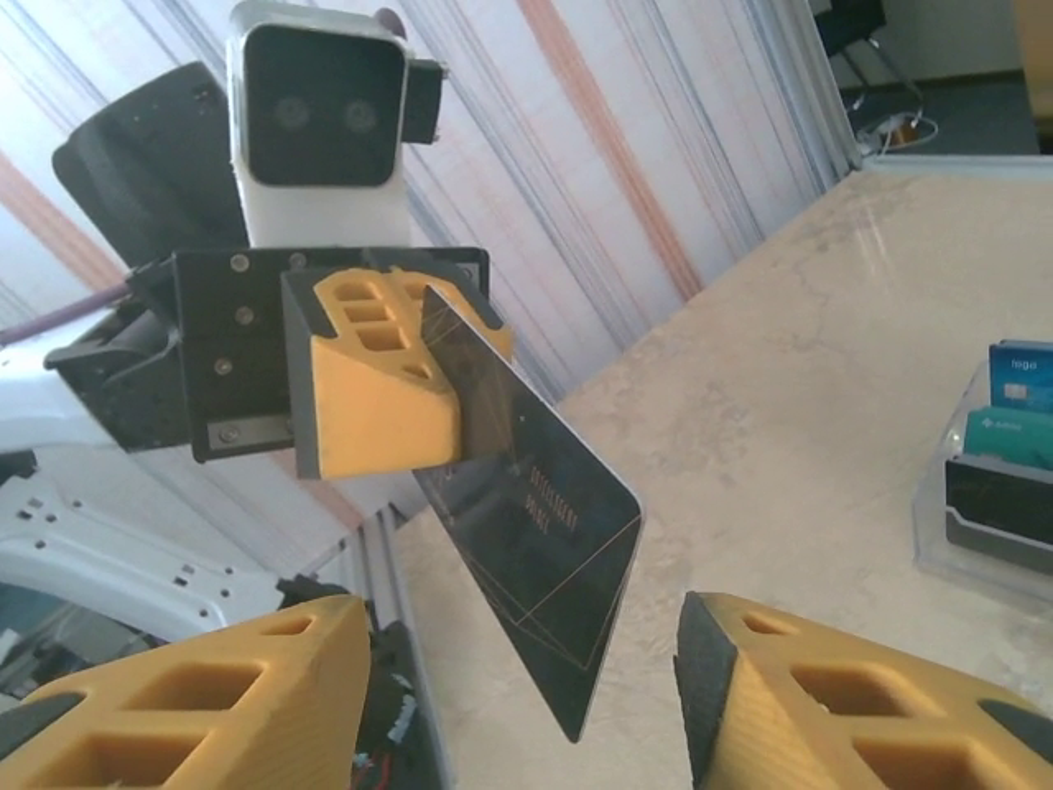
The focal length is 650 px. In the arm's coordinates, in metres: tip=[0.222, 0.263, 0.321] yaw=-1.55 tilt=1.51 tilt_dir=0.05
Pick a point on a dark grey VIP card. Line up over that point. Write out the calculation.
Dark grey VIP card: pixel (543, 522)
Spot straight below the gripper: (578, 681)
Gap right in the picture ≈ 0.003 m
Gap up in the picture ≈ 0.019 m
Picture right, in the arm's axes = (cos(yaw), sin(yaw)) = (cos(-1.55), sin(-1.55)) = (0.021, -1.000)
Picture up, in the arm's axes = (-sin(yaw), cos(yaw)) = (1.000, 0.021)
Move = gap right * picture right + gap up * picture up = 0.003 * (0.021, -1.000) + 0.019 * (1.000, 0.021) = (0.019, -0.003) m
Target = tip + move = (0.222, 0.263) + (0.019, -0.003) = (0.241, 0.260) m
Distance to move = sqrt(0.019^2 + (-0.003)^2) = 0.019 m
Lined up already (within 0.02 m)? 0.019 < 0.02, so yes
